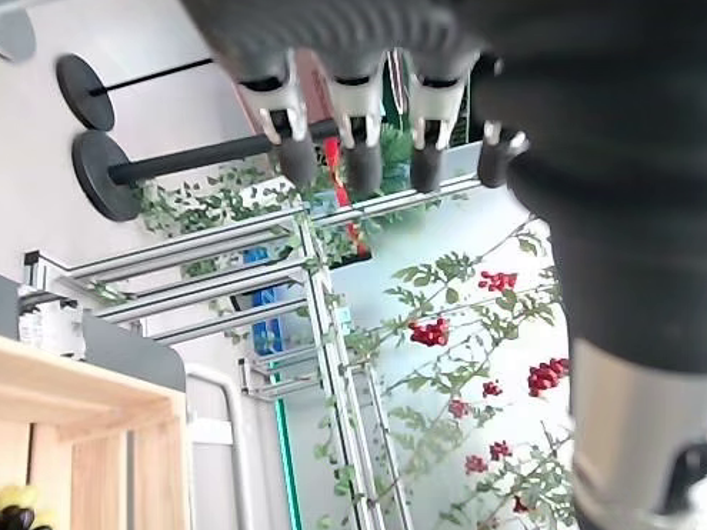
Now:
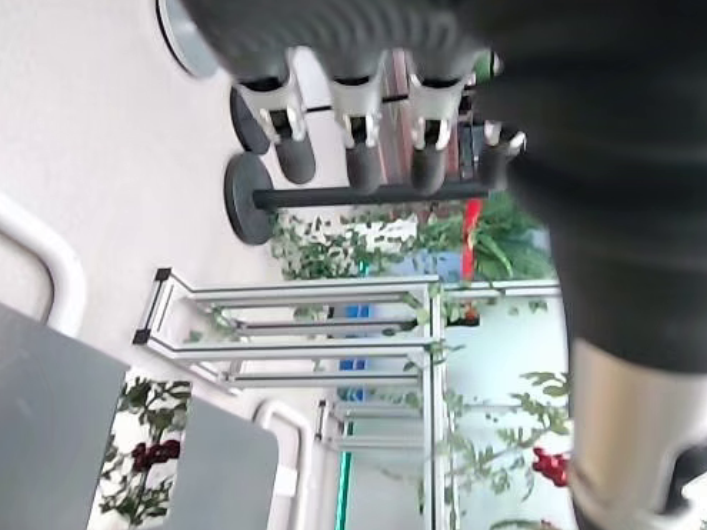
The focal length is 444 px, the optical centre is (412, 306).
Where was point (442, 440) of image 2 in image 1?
[337, 341]
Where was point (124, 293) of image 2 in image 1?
out of view
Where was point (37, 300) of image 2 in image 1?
out of view
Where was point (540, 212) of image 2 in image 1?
on the gripper
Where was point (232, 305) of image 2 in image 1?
[115, 276]
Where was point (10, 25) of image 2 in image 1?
out of view
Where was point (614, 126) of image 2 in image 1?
on the gripper
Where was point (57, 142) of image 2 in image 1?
out of view
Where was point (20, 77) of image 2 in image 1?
out of view
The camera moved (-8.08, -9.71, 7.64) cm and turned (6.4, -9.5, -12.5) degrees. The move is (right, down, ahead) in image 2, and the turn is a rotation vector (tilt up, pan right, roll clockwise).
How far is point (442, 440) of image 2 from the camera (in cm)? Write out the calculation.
Same point in image 1: (337, 341)
Lens distortion: small
Corrected for the turn = (337, 341) rotated by (-6.4, 9.5, 12.5) degrees = (399, 381)
Parallax in y = 381 - 440 = -59 px
Pixels from centre = 381 - 306 = 75 px
Depth = (focal length · move down - pixels from centre · move ahead) / parallax = (444 · (-9.71) - 75 · 7.64) / (-59) = (-4311.24 - 573) / (-59) = -4884.24 / (-59) = 82.8 cm
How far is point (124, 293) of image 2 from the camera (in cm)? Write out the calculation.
Same point in image 1: out of view, so can't triangulate
Depth ≈ 102.5 cm
